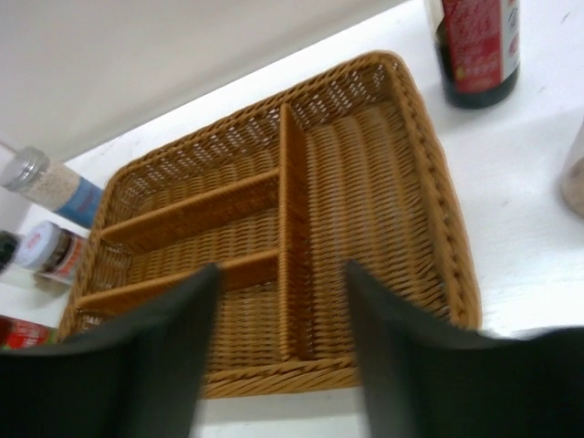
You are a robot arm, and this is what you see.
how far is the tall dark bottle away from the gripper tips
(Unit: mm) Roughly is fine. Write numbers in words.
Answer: two hundred forty-five millimetres
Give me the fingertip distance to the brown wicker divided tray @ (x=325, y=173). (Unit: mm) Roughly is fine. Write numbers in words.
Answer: two hundred thirty-one millimetres
